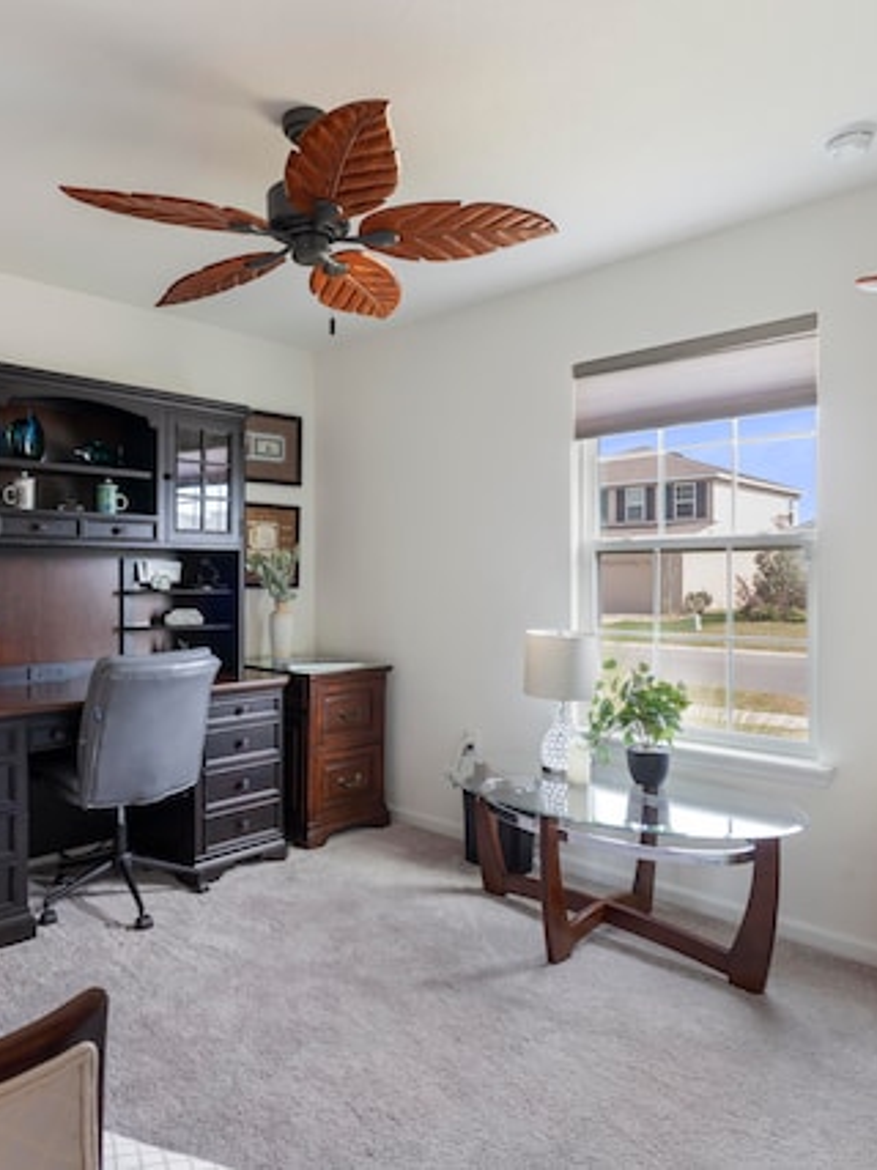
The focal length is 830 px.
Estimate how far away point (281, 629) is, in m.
4.387
